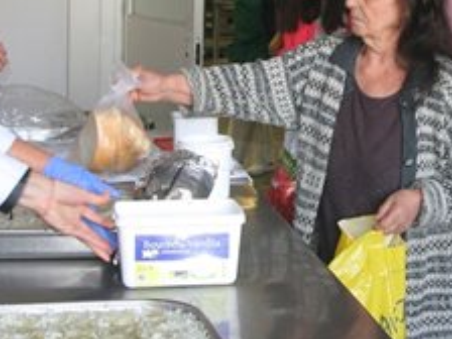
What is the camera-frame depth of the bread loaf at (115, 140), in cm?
211.3
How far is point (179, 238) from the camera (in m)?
1.691
